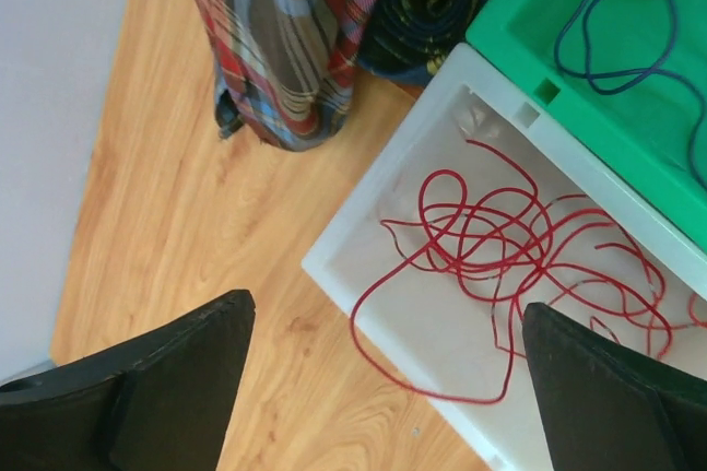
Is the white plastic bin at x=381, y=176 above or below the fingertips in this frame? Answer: The white plastic bin at x=381, y=176 appears above the fingertips in the frame.
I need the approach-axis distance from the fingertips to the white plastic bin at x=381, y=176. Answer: 6.3 cm more.
